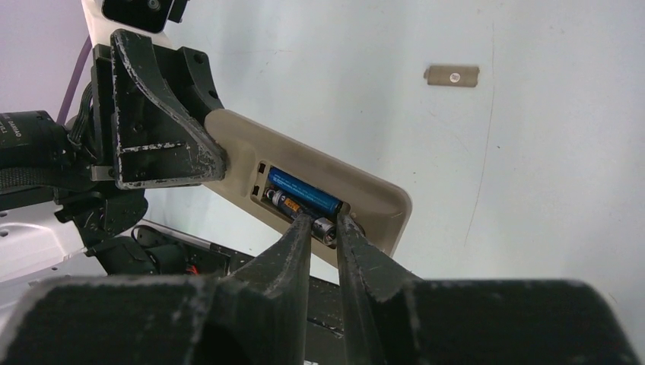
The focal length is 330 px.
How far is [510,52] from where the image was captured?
1.202 feet

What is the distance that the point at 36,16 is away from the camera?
559 millimetres

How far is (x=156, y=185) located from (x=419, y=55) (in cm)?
34.3

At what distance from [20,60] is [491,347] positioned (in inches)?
30.65

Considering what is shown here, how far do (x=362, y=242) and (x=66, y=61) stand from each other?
753 millimetres

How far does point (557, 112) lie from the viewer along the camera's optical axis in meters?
0.350

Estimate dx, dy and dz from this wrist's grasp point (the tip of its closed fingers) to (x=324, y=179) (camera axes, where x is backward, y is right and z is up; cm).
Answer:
(-0.4, 0.0, 1.9)

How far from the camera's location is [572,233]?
13.58 inches

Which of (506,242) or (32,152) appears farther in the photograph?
(506,242)

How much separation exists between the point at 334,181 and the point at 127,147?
13.6 cm

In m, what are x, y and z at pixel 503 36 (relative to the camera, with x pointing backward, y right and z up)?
(-0.369, 0.203, 0.168)

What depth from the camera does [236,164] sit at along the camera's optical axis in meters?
0.178

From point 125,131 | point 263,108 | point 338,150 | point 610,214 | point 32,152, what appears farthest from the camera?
point 263,108

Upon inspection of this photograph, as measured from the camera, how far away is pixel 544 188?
1.163ft

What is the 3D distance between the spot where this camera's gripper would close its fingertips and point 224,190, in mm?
68

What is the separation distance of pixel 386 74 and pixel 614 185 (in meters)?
0.275

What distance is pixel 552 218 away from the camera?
0.352 m

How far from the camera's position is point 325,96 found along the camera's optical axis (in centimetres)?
45.4

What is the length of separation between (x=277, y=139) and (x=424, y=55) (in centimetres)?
30.9

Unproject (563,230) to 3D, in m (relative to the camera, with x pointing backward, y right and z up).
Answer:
(-0.348, 0.256, -0.050)

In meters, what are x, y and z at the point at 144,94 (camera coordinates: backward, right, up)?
(-0.204, -0.114, 0.056)

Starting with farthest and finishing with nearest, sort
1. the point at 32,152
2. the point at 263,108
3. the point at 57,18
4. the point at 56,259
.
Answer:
the point at 57,18, the point at 263,108, the point at 56,259, the point at 32,152

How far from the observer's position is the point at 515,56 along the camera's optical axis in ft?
1.197

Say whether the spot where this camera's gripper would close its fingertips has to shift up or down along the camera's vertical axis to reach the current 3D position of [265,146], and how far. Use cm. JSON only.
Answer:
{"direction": "up", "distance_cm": 3.7}

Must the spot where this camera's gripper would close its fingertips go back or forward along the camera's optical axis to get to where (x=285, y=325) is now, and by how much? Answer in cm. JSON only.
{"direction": "back", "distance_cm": 9.1}

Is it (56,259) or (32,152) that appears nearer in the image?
(32,152)

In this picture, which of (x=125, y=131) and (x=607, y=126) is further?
(x=607, y=126)
